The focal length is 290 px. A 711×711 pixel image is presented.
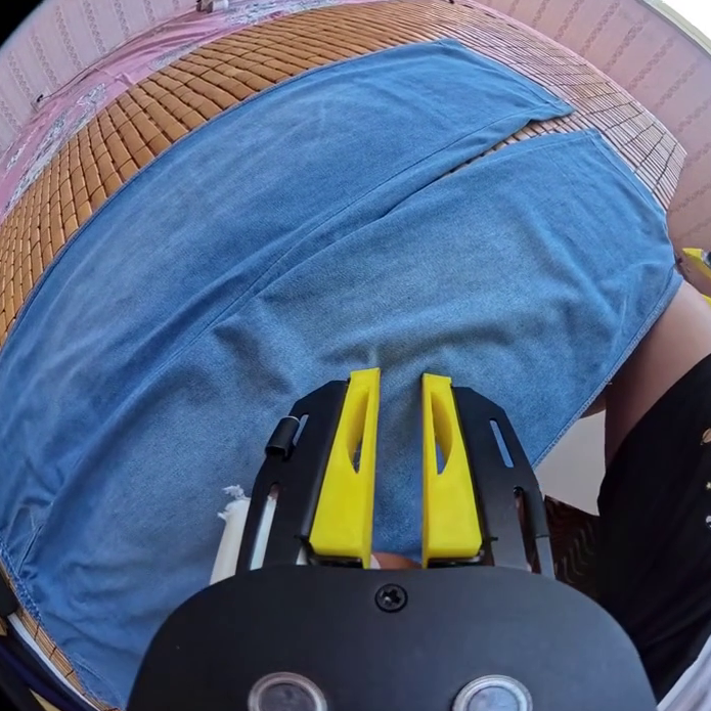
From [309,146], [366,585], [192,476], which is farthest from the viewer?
[309,146]

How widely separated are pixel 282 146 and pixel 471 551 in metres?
0.346

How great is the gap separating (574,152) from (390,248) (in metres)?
0.323

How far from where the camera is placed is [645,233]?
0.220m

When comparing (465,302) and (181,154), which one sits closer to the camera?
(465,302)

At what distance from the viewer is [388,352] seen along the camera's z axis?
0.195 metres

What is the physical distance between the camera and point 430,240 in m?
0.214

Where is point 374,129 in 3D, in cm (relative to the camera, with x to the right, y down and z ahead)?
(1.1, -24.1, 25.5)

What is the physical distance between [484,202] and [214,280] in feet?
0.792

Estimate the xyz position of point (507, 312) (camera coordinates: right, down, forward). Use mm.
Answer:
(111, -33, 192)

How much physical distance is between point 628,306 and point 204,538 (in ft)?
1.391

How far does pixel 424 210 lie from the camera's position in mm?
223

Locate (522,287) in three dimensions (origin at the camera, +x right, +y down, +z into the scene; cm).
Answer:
(13.0, -5.6, 20.0)

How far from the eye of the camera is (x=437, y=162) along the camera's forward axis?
0.785ft

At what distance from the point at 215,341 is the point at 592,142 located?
1.819ft

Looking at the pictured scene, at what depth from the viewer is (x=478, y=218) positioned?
0.220 m

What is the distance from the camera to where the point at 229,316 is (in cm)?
20.6

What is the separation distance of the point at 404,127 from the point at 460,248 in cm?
17.3

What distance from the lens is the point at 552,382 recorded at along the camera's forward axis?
0.610ft

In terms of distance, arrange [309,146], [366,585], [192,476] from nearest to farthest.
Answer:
[366,585] < [192,476] < [309,146]

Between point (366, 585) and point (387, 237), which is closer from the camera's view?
point (366, 585)

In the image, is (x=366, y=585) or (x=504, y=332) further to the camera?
(x=504, y=332)

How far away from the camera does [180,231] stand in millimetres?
235
